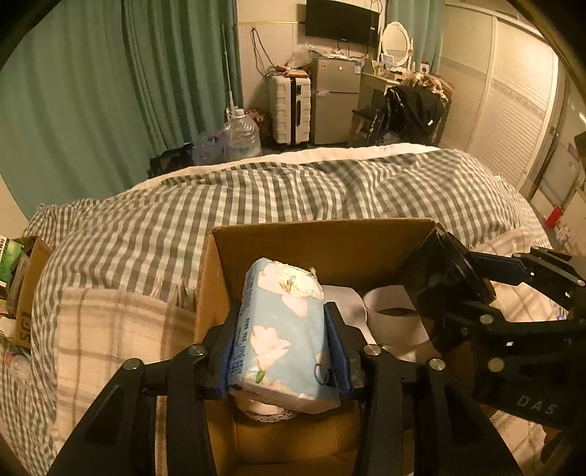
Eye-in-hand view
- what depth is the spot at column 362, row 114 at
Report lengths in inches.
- 49.5 in
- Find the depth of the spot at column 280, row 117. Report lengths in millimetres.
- 1515 mm
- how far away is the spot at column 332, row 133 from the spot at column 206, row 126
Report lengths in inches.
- 44.9 in
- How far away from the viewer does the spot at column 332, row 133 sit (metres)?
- 1.728 m
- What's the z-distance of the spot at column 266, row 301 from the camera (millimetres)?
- 96 mm
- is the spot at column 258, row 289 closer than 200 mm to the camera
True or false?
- True
